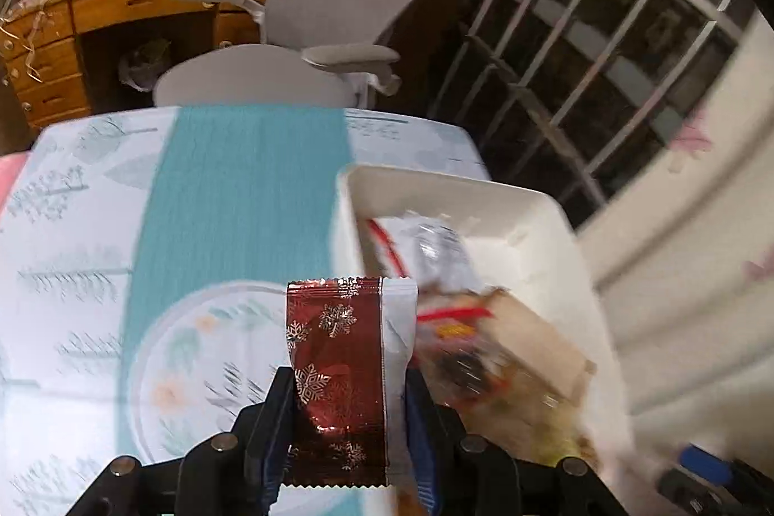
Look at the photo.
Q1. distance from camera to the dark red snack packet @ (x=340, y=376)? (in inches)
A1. 4.0 inches

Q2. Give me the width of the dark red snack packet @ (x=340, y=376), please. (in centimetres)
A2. 3.4 centimetres

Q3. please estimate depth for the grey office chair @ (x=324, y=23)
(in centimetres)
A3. 67.0 centimetres

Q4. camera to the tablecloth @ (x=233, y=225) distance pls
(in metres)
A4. 0.325 metres

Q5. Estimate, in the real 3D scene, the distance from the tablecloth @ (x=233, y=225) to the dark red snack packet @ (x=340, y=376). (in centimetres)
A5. 26.4 centimetres

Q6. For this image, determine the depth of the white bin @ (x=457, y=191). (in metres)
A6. 0.308 metres

